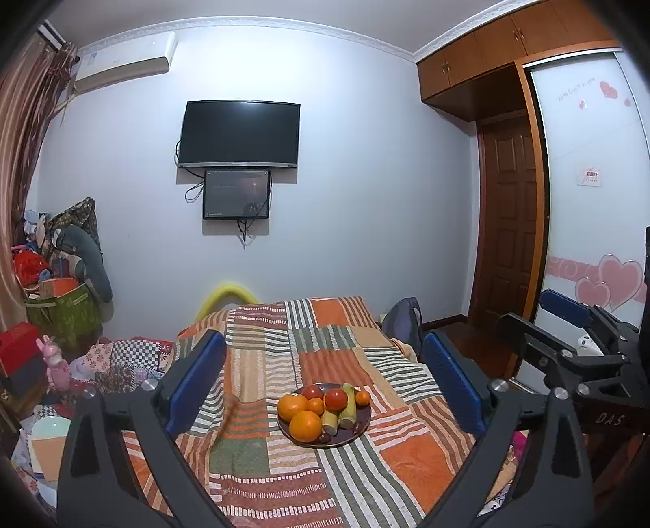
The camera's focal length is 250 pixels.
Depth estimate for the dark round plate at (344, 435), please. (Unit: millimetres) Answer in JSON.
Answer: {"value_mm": 390}
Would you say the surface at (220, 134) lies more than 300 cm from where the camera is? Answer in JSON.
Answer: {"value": false}
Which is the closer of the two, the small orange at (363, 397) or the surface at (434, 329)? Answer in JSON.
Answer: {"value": "small orange at (363, 397)"}
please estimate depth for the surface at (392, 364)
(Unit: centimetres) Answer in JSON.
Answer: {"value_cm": 64.2}
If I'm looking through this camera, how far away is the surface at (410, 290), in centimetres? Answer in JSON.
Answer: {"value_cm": 195.4}
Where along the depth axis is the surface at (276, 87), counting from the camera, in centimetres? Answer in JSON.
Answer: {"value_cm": 134.1}
